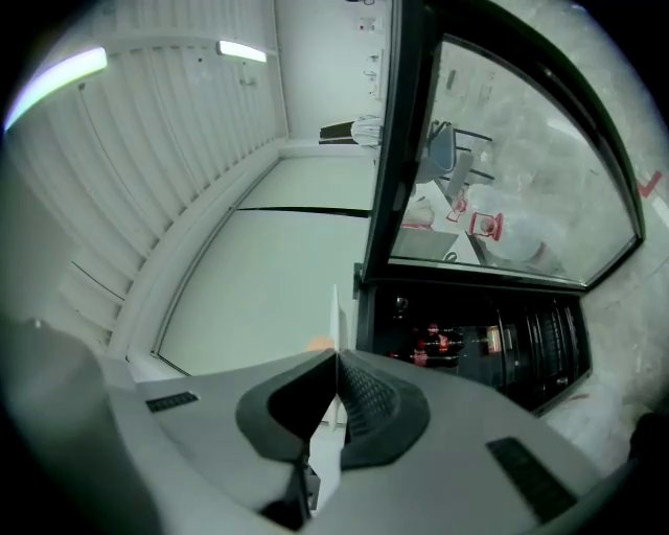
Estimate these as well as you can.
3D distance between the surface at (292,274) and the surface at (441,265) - 1053 mm
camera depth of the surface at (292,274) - 1186 mm
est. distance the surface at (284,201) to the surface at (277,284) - 1133 mm
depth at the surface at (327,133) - 2356 mm
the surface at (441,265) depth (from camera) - 294 mm
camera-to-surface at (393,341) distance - 513 mm
